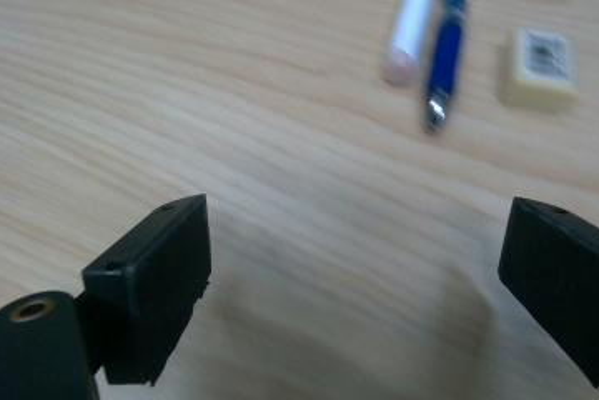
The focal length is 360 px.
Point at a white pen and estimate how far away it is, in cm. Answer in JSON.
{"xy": [401, 62], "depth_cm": 14.1}
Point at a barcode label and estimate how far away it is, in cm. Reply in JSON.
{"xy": [546, 52], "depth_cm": 14.0}
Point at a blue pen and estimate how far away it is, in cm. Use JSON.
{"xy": [445, 57], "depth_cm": 14.4}
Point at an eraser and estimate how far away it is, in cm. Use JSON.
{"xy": [538, 87], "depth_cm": 13.3}
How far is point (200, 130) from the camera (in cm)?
13.7
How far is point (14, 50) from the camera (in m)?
0.159
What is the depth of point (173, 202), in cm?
8.6
